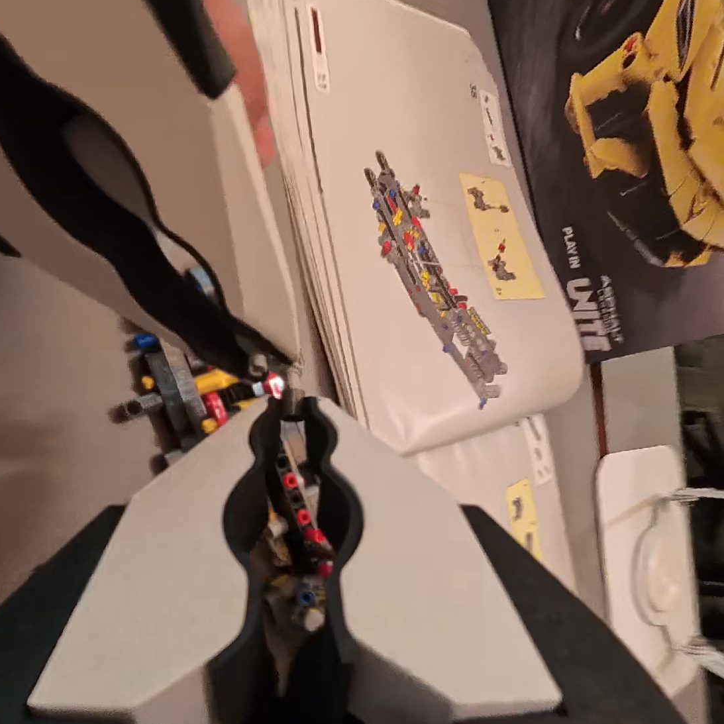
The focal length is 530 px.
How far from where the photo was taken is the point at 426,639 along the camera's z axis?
6.7cm

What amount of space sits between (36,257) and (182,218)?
4.1cm

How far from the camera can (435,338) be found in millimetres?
322

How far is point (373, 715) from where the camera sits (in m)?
0.065

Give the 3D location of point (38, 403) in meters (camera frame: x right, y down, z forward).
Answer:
(-0.118, 0.016, 0.182)

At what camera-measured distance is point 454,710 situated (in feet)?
0.191

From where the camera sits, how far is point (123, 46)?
9.7 centimetres

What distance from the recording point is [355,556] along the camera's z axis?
8.1cm

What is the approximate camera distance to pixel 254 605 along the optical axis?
70 mm

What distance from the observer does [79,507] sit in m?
0.182

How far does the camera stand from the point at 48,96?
0.396ft

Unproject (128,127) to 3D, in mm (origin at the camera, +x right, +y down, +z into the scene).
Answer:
(-44, -42, 104)

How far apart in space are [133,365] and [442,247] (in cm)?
21.2

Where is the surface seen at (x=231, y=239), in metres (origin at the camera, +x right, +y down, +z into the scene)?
(-0.028, -0.024, 0.116)
